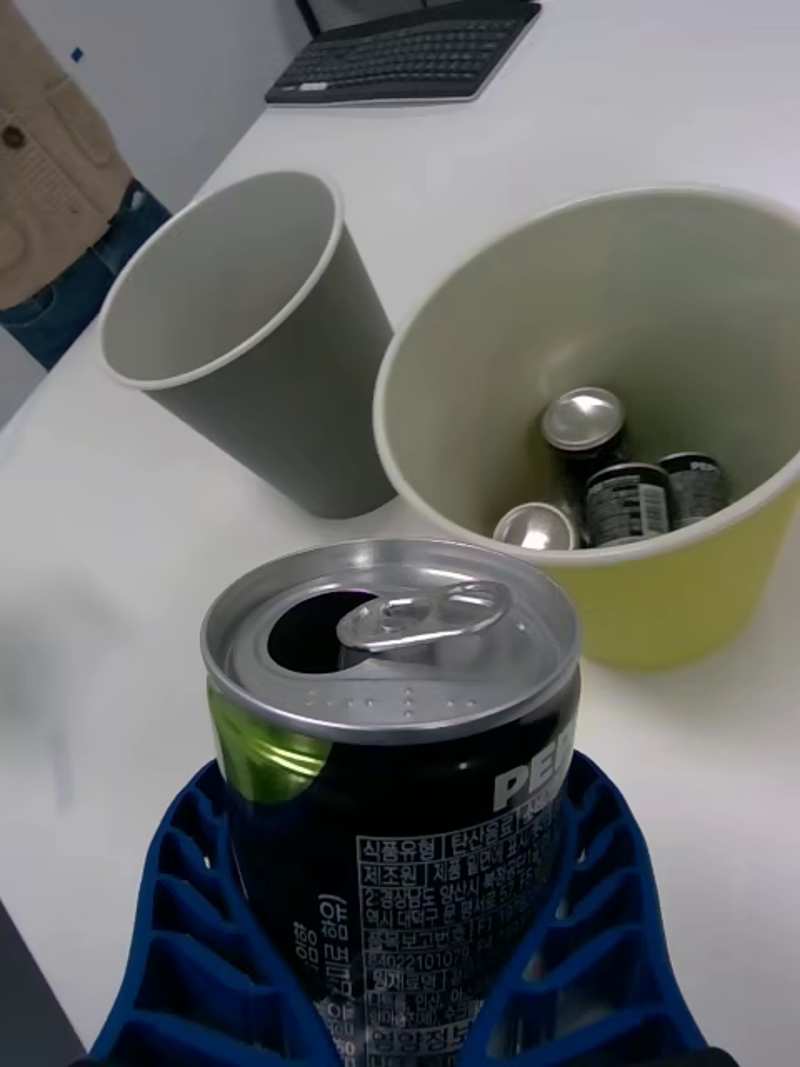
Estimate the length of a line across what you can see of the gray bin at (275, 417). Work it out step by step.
True size ≈ 17.5 cm
Edges: (215, 444), (354, 244)
Size in pixels = sqrt((354 - 215)^2 + (444 - 244)^2) = 244 px
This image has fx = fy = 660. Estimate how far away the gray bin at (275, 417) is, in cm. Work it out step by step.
Distance = focal length * true size / size in pixels = 660 * 17.5 / 244 = 47.3 cm
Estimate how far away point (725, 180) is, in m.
0.599
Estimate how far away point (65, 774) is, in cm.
59.1
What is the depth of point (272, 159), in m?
0.984
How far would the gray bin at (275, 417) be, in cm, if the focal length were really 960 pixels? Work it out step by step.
Distance = focal length * true size / size in pixels = 960 * 17.5 / 244 = 68.9 cm
